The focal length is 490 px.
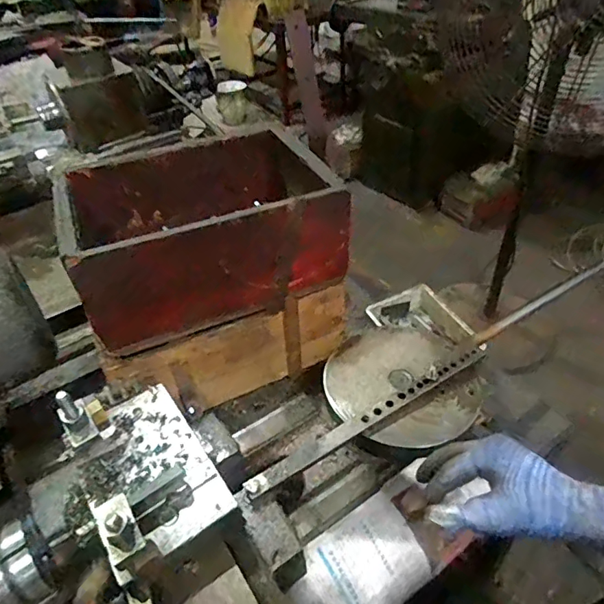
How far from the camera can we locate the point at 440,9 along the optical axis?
1.852 meters

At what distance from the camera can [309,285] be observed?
69.5 centimetres

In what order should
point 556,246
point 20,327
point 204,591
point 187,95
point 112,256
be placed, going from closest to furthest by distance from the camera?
point 204,591 → point 112,256 → point 20,327 → point 187,95 → point 556,246

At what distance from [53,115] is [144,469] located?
3.326 ft

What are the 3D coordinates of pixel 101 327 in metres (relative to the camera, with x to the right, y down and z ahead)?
(-0.242, 0.030, 0.588)

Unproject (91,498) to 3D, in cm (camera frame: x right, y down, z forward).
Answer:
(-19.6, 18.3, 45.5)

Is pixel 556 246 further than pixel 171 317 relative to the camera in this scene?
Yes

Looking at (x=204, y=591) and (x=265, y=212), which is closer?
(x=204, y=591)

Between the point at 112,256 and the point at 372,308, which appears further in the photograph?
the point at 372,308

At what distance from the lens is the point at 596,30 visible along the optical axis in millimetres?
1098

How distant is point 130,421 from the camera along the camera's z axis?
0.520 m

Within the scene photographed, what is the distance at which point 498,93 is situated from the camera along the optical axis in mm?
2173

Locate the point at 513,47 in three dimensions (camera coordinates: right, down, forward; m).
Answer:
(0.795, -0.961, 1.841)

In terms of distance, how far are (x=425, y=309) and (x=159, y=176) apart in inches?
19.96

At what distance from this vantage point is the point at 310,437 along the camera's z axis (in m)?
0.606

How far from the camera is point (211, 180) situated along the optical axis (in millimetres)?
814

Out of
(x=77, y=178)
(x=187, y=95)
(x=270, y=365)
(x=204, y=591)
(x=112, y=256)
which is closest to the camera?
(x=204, y=591)

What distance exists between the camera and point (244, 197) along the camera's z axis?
2.760ft

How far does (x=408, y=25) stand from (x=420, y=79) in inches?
10.87

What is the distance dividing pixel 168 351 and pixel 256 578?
1.023 feet

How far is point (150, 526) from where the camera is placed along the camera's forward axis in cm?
43.5

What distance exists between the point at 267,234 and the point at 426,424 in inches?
11.77

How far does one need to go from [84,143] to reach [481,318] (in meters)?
1.418
